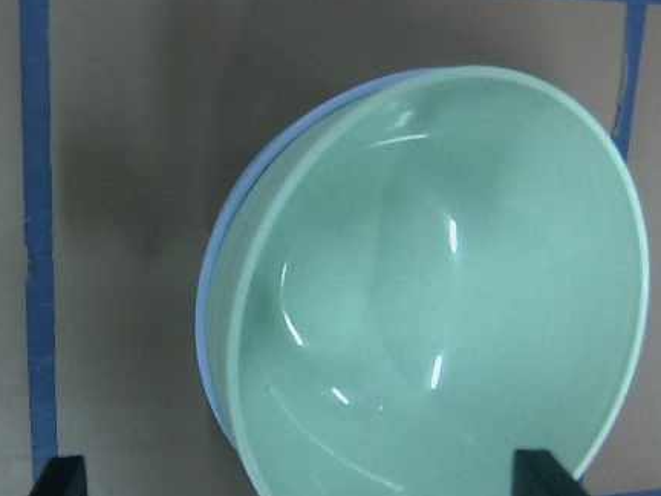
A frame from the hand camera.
pre-approach fingertip alignment for the green bowl at (x=424, y=282) ... right: 0.059 metres and up: 0.017 metres
gripper approach offset of the green bowl at (x=424, y=282) ... 0.123 metres
